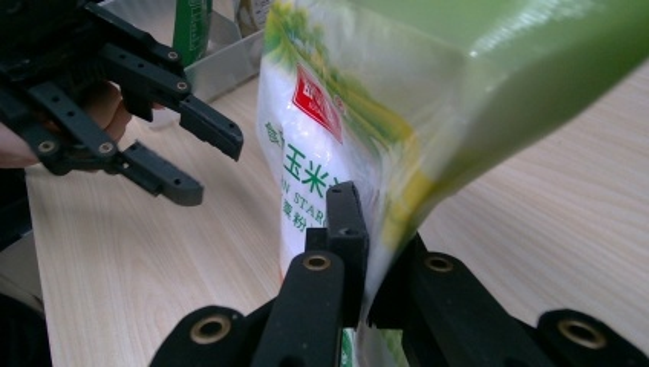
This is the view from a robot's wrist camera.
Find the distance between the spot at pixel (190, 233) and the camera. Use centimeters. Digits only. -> 27.1
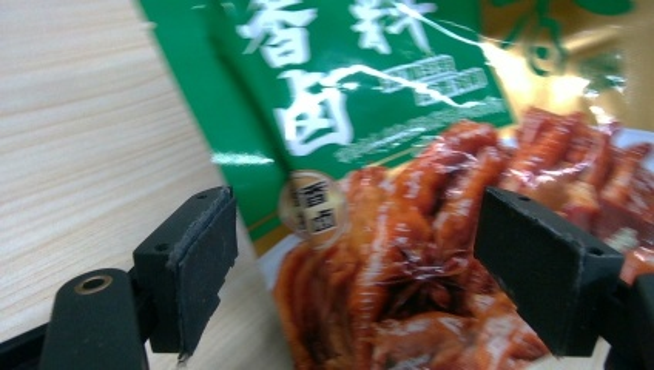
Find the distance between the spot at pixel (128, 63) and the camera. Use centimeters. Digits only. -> 21.4
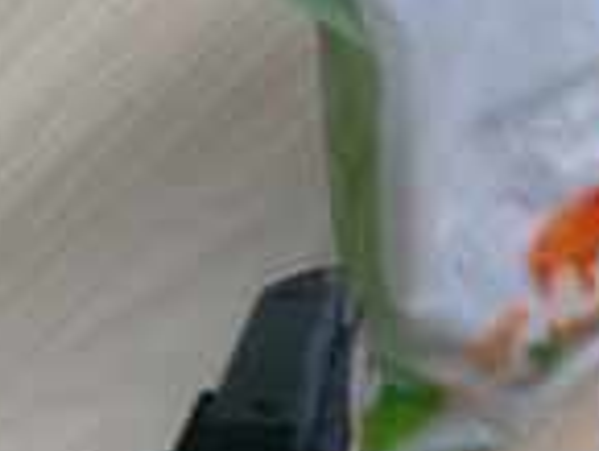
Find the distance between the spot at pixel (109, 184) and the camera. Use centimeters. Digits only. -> 25.0
